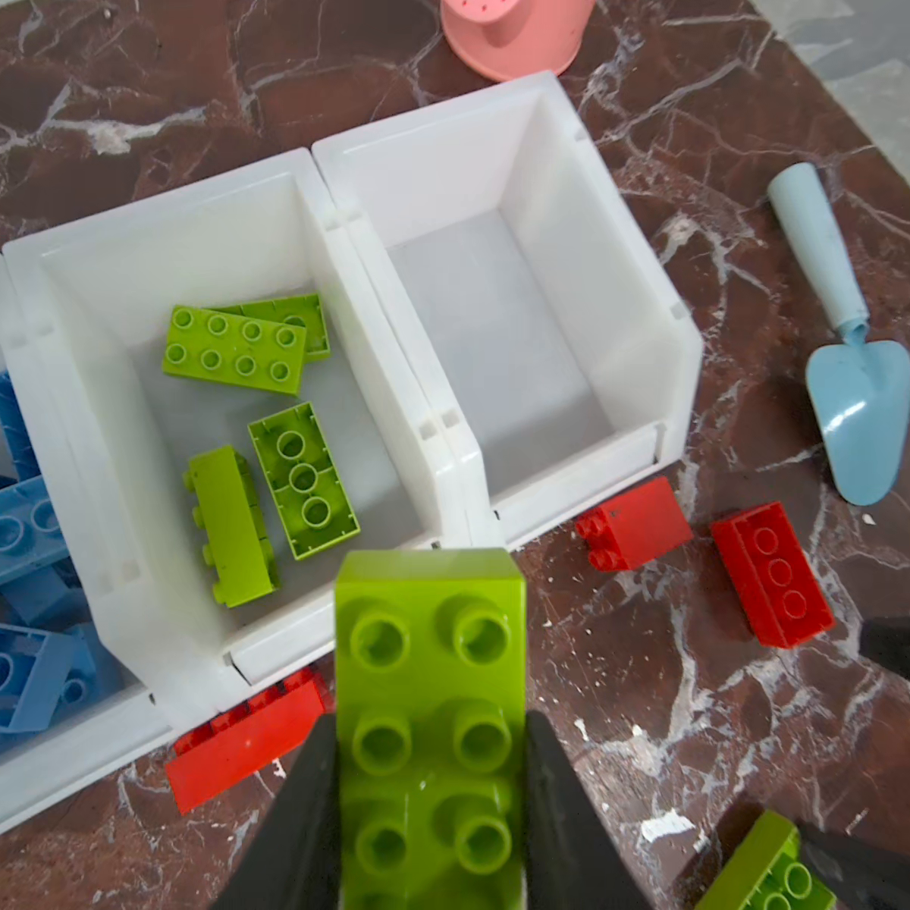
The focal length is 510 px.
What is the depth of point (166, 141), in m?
0.292
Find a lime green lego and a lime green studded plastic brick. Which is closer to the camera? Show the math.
Lime green lego: at (428, 608), depth ≈ 8.0 cm
Lime green studded plastic brick: at (221, 481), depth ≈ 22.3 cm
Comparison: 8.0 < 22.3
Closer to the camera: lime green lego
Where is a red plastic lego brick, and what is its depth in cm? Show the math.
Position in the image: (767, 566)
Opposite edges: (737, 592), (806, 561)
Apparent size = √((806 - 737)² + (592 - 561)²) = 76 px
True size ≈ 3.7 cm
Distance from the camera = focal length × true size / apparent size = 510 × 3.7 / 76 = 24.8 cm
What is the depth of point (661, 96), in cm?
34.6
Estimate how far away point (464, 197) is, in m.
0.282
